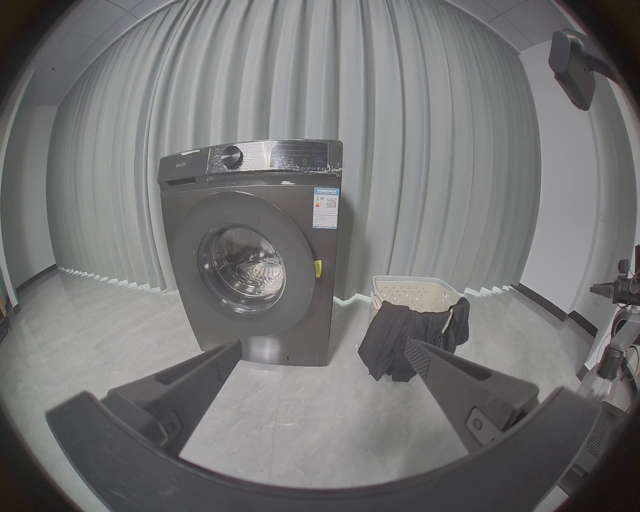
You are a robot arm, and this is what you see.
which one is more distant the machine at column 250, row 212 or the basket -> the basket
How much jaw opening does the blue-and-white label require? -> ~7 centimeters
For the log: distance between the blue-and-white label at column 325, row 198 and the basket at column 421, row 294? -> ~71 centimeters
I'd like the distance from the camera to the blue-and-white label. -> ~45 centimeters
